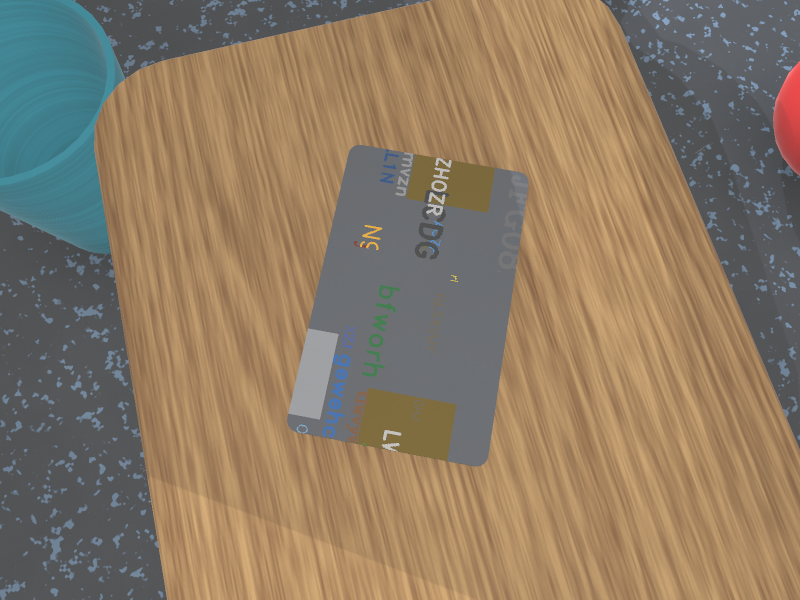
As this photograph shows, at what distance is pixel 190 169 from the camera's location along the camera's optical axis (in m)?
0.200

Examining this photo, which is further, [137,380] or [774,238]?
[774,238]

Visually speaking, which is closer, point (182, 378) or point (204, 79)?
point (182, 378)

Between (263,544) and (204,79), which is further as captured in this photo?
(204,79)

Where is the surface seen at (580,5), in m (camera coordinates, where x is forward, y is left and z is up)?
(0.217, -0.058, 0.095)

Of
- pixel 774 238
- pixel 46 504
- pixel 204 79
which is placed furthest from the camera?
pixel 774 238

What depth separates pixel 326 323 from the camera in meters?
0.187

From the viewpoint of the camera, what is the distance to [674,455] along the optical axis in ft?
0.584

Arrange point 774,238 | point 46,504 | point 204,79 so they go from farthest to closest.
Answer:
point 774,238
point 46,504
point 204,79

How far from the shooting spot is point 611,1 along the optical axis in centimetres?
39.1

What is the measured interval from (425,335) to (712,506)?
3.40 inches

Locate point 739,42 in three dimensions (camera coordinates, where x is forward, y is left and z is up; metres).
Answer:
(0.384, -0.193, 0.146)

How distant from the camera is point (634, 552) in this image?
0.171m

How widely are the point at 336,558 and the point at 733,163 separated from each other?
307 millimetres

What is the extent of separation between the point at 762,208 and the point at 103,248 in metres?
0.340

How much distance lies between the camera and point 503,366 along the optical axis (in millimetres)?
184

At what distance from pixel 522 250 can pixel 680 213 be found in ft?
0.158

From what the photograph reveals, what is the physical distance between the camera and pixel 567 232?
0.195m

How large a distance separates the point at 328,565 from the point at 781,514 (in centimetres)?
11.7

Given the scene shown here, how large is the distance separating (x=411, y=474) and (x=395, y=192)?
8.0 cm

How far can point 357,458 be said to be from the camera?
0.582 ft

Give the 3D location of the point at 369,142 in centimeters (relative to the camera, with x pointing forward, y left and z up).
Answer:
(20.3, 0.9, 4.7)

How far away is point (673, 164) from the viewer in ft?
0.661
